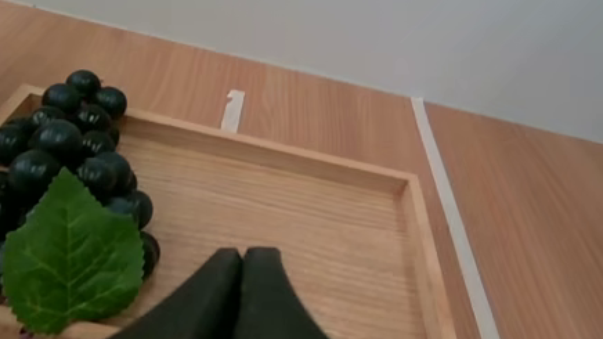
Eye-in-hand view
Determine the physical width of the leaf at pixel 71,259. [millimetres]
54 millimetres
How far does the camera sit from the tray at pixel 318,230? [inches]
12.5 inches
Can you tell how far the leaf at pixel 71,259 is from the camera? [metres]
0.209 metres
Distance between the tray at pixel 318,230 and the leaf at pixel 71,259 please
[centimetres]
14.8 centimetres
